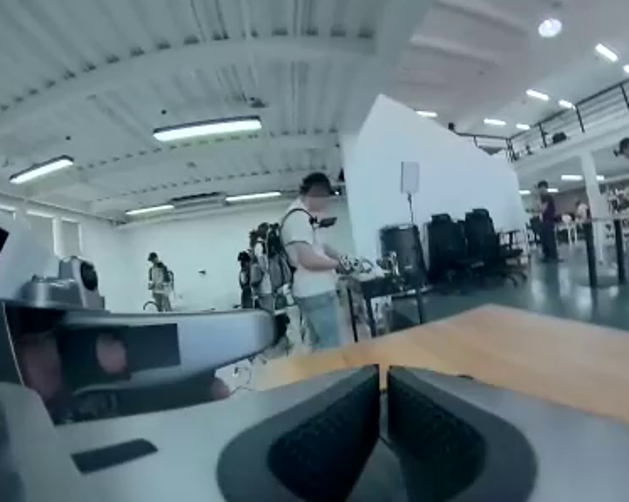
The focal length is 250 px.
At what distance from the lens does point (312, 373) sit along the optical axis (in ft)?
2.560

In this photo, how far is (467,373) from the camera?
0.552 m

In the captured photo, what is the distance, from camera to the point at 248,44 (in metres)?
1.814

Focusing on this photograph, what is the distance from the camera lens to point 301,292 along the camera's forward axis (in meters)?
1.694

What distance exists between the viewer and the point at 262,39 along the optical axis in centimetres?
181.5
